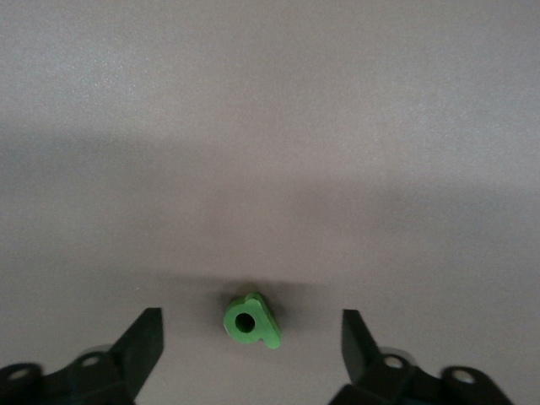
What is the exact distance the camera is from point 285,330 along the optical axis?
18.5cm

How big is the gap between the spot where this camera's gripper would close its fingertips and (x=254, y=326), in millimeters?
14

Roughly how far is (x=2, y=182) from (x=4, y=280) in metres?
0.054

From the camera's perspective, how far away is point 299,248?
0.176 meters

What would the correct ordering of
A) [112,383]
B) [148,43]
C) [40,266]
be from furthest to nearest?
[40,266]
[148,43]
[112,383]

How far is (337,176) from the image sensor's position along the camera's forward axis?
0.169 metres

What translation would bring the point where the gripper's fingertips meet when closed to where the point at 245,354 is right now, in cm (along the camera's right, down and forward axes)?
(-0.6, 2.3, 2.3)

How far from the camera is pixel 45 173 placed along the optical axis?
0.549 feet

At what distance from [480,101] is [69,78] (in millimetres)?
204

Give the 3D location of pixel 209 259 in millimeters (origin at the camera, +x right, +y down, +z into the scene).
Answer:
(-34, 29, 177)

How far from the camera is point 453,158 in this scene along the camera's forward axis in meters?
0.167

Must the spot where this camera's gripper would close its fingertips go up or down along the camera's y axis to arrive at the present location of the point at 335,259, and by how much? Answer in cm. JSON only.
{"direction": "up", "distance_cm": 3.3}

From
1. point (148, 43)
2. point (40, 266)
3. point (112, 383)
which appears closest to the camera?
point (112, 383)

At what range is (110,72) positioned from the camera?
0.158 meters

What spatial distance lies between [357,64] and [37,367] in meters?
0.176

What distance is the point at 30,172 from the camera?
6.58 inches

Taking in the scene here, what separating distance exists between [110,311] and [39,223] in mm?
61

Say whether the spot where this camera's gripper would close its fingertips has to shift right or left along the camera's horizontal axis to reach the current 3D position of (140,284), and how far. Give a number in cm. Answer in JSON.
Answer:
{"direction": "left", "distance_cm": 6.2}

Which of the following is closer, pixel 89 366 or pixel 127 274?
pixel 89 366

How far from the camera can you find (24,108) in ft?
0.529

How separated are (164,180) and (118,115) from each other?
3.9 cm

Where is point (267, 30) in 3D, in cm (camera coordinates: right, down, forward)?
(-0.3, -8.4, 15.5)

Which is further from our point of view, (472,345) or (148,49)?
(472,345)

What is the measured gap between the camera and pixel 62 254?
175mm

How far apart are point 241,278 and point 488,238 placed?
5.35 inches

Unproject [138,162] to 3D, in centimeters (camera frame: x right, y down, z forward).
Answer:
(-6.8, -2.2, 16.7)
